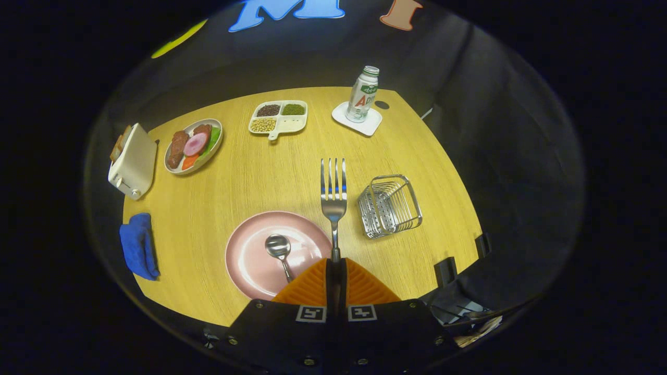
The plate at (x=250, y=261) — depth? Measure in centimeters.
The plate at (x=250, y=261) is at a depth of 25.3 cm.

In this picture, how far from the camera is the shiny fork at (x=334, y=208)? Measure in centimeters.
Along the camera's viewing axis, the shiny fork at (x=334, y=208) is 14.7 cm out.

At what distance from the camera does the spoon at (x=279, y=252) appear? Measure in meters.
The spoon at (x=279, y=252) sits 0.266 m from the camera.

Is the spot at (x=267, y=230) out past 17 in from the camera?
No

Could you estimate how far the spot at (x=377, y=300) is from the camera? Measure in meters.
The spot at (x=377, y=300) is at a depth of 0.076 m.

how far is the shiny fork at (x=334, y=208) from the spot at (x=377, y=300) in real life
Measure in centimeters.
The distance of the spot at (x=377, y=300) from the shiny fork at (x=334, y=208) is about 9.3 cm.

